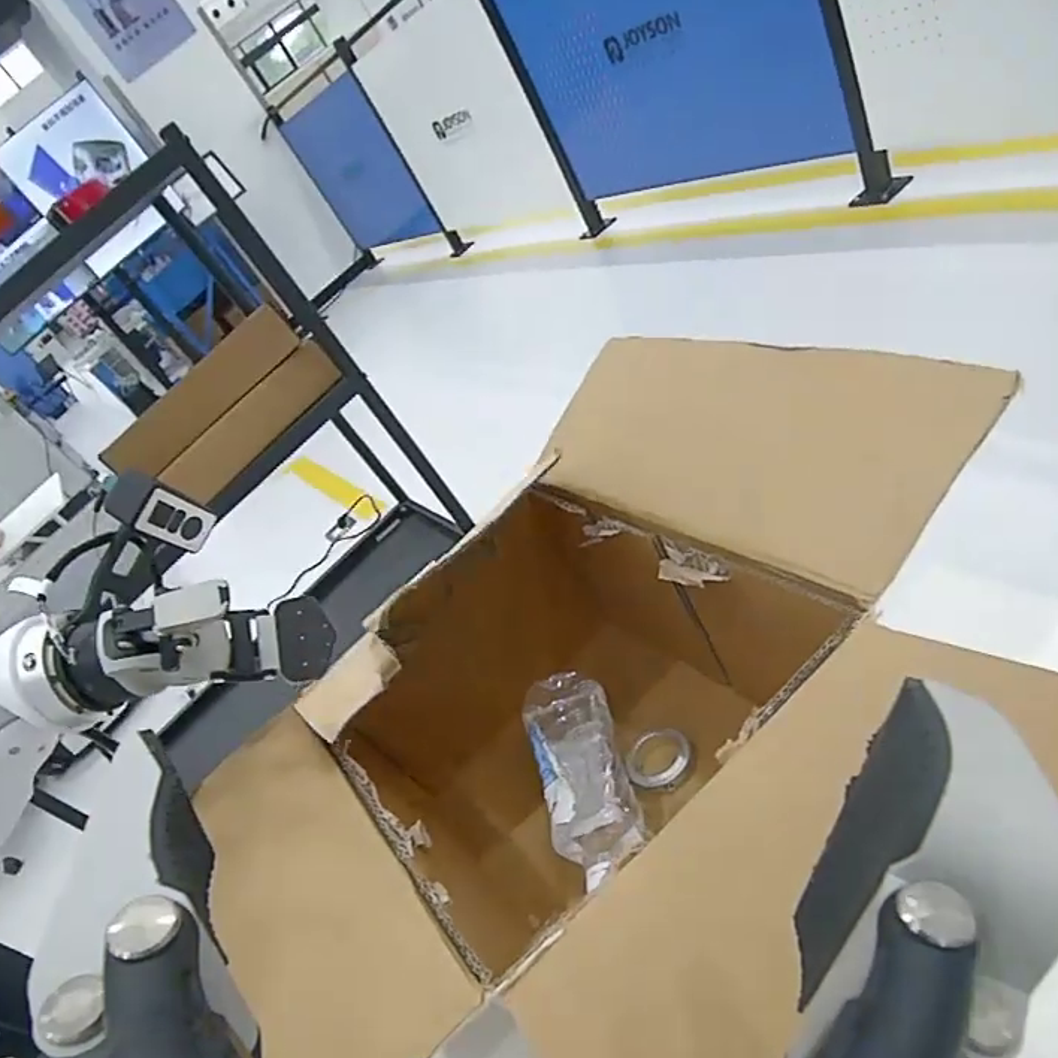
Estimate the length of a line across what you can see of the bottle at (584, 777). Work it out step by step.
True span ≈ 5.7 cm
Edges: (543, 791), (622, 766)
Span in pixels = √((622 - 543)² + (791 - 766)²) = 83 px
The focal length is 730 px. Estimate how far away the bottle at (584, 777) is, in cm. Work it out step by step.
Distance = focal length × true span / span in pixels = 730 × 5.7 / 83 = 50.1 cm
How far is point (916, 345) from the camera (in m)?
1.69
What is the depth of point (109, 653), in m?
0.41
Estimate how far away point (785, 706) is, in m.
0.31
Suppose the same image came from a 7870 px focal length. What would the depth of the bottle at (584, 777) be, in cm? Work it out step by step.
Distance = focal length × true span / span in pixels = 7870 × 5.7 / 83 = 540.5 cm
